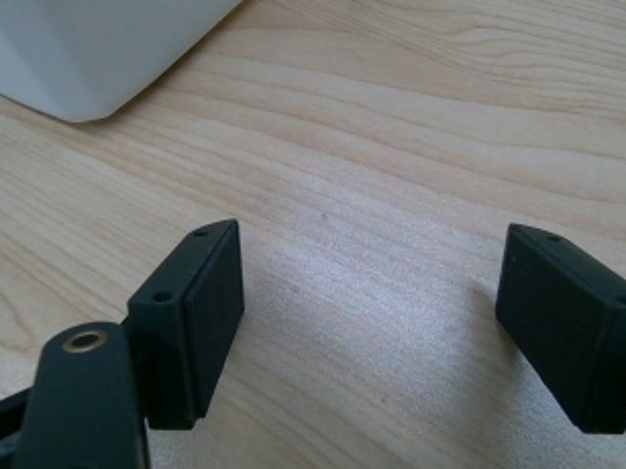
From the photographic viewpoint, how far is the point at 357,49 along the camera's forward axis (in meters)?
0.152

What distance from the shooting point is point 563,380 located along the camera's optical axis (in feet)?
0.233

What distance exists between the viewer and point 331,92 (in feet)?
0.467

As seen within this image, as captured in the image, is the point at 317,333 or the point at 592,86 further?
the point at 592,86

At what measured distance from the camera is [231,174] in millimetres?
128

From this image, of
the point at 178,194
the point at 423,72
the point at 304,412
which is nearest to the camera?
the point at 304,412

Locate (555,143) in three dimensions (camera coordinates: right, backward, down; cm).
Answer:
(7.3, -13.0, -2.8)

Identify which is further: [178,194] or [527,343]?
[178,194]

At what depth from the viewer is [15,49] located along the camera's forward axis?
4.23 inches

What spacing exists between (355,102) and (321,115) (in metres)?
0.012

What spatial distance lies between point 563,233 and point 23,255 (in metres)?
0.141

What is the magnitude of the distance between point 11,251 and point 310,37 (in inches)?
4.45

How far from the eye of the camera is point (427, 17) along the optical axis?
16.1cm

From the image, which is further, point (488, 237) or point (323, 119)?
point (323, 119)

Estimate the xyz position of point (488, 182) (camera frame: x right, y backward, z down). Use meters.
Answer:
(0.050, -0.124, -0.015)

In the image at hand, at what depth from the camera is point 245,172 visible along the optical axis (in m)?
0.128

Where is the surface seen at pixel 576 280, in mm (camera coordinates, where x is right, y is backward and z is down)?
(42, -69, 7)

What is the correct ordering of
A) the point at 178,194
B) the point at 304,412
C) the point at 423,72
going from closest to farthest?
the point at 304,412 → the point at 178,194 → the point at 423,72

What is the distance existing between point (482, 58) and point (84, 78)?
0.404ft

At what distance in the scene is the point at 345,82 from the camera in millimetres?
145

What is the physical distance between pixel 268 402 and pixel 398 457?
3.0 centimetres

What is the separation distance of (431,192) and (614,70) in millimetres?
85

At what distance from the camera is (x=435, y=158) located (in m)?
0.129
